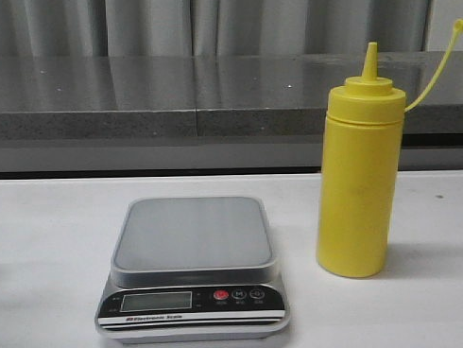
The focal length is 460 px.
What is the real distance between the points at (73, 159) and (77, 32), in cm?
76.4
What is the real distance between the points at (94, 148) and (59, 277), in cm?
27.7
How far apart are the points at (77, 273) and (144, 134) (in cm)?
26.2
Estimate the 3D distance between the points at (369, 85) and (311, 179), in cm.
27.2
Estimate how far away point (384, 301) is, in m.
0.392
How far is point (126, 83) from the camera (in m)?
1.233
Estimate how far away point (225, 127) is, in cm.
63.8
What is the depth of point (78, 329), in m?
0.364
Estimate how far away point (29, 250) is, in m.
0.477
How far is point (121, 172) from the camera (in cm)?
67.0
